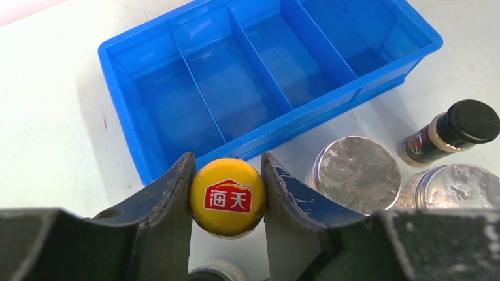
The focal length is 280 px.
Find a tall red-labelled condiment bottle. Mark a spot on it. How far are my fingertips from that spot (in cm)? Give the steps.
Where the fingertips would meet: at (229, 158), depth ≈ 14.9 cm
Tall red-labelled condiment bottle: at (227, 197), depth ≈ 11.5 cm
Forward = object depth - fingertip depth = 11.5 - 14.9 = -3.4 cm
Right of the fingertips ≈ -0.1 cm
Down from the fingertips ≈ 1.2 cm
Total distance = sqrt(forward^2 + right^2 + down^2) = sqrt((-3.4)^2 + (-0.1)^2 + 1.2^2) = 3.6 cm
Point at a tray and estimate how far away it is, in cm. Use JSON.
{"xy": [150, 163], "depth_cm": 29.1}
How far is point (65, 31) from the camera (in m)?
0.470
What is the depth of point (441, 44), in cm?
29.2
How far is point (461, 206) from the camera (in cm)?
18.1
